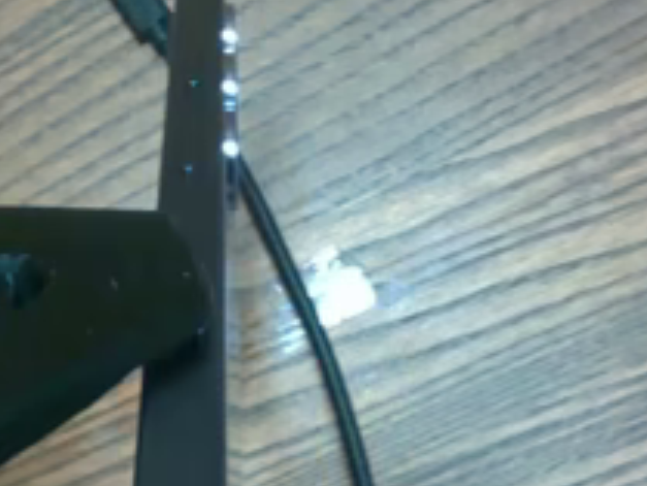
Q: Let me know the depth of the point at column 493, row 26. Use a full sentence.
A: In camera coordinates, the point at column 493, row 26 has a depth of 29.1 cm.
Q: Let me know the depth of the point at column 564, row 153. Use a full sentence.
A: In camera coordinates, the point at column 564, row 153 has a depth of 28.2 cm.
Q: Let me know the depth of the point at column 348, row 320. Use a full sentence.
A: In camera coordinates, the point at column 348, row 320 has a depth of 27.1 cm.
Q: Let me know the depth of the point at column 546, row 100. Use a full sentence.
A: In camera coordinates, the point at column 546, row 100 has a depth of 28.6 cm.
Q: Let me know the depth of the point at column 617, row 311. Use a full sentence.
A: In camera coordinates, the point at column 617, row 311 has a depth of 27.2 cm.
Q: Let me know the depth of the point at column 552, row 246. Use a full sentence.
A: In camera coordinates, the point at column 552, row 246 has a depth of 27.6 cm.
